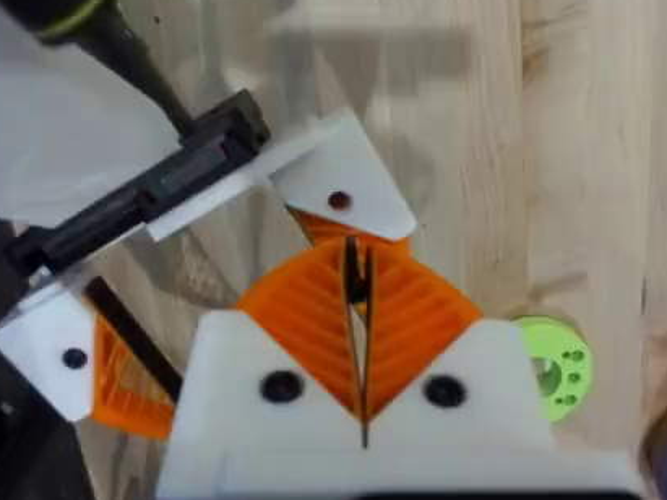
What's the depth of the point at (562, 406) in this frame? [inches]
Roughly 18.0 inches
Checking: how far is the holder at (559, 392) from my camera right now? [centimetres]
Roughly 45.2 centimetres
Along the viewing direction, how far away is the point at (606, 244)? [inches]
Roughly 17.3 inches
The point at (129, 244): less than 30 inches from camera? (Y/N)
Y
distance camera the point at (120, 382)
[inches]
Roughly 10.5 inches
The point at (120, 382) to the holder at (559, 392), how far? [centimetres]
Roughly 32.8 centimetres
